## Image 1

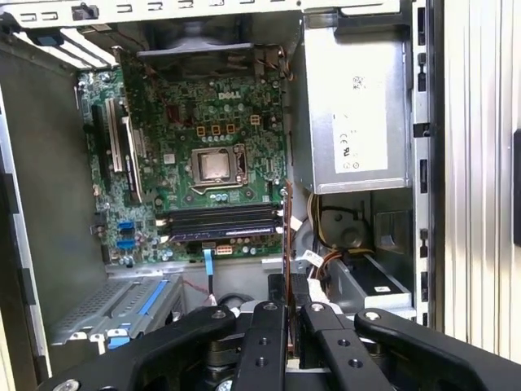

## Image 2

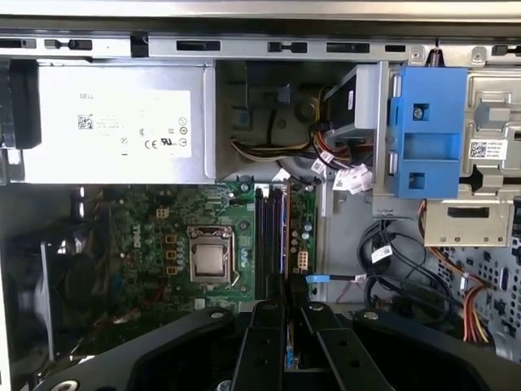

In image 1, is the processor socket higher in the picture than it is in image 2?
Yes.
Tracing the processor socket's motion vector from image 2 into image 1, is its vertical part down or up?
Up.
